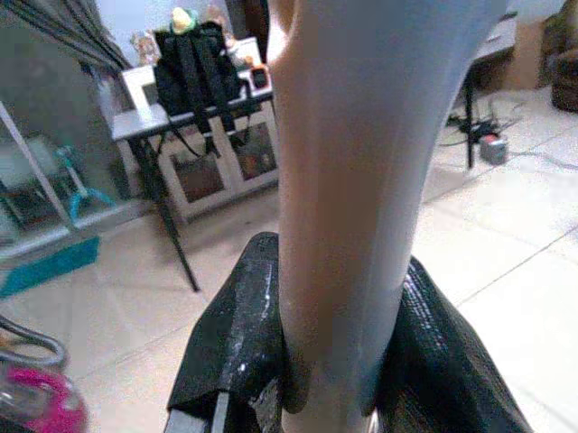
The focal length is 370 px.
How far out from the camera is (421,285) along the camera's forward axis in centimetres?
6.8

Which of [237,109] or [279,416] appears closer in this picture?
[279,416]

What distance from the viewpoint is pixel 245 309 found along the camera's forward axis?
0.06 metres

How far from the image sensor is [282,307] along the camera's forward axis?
0.06 meters

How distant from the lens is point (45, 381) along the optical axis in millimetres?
928

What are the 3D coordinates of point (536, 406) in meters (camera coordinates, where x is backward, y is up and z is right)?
(-0.796, -0.410, 0.530)

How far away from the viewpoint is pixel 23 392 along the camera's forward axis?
0.89 metres

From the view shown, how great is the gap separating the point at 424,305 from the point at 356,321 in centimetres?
1.6

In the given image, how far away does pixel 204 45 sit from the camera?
40.52 inches

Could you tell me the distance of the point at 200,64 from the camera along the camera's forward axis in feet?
3.44

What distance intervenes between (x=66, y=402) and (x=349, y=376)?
3.771 feet

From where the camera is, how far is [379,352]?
0.06 m

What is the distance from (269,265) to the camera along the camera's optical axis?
0.218ft

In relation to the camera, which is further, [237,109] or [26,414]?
[237,109]

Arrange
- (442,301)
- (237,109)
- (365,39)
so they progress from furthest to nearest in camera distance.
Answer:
(237,109)
(442,301)
(365,39)

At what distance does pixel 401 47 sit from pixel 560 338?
1.13 m

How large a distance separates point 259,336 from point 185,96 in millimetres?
1187

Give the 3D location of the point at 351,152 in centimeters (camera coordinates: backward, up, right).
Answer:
(-5.1, 0.9, 0.8)

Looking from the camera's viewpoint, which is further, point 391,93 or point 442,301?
point 442,301

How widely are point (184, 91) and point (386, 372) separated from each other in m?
1.19

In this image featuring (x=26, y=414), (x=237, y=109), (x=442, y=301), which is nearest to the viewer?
(x=442, y=301)

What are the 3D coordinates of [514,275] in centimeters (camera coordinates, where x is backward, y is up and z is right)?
(-111.0, -17.7, 67.2)

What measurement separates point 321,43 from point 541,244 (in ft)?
4.64
